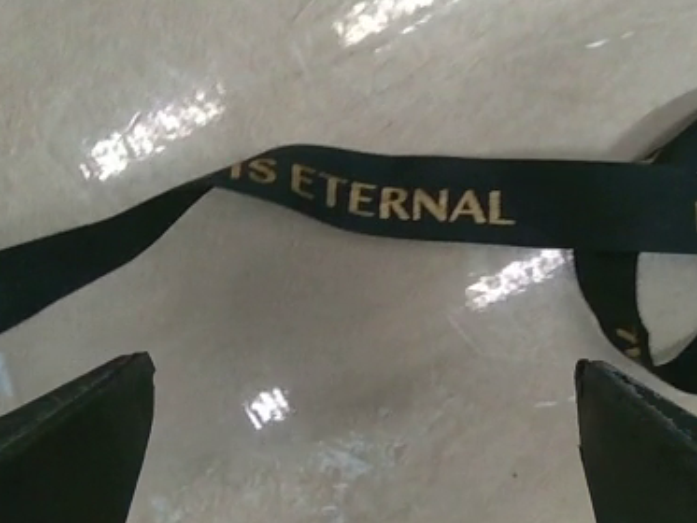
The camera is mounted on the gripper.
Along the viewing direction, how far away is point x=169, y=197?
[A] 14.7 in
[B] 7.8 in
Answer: B
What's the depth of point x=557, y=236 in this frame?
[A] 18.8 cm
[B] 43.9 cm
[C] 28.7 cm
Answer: A
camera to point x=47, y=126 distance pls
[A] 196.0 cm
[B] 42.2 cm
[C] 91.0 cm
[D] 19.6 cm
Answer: D
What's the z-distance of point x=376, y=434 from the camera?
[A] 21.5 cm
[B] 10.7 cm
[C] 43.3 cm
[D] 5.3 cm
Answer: A
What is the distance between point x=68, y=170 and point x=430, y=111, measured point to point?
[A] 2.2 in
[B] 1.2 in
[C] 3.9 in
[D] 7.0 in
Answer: C
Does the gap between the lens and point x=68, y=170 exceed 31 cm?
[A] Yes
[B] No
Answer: B
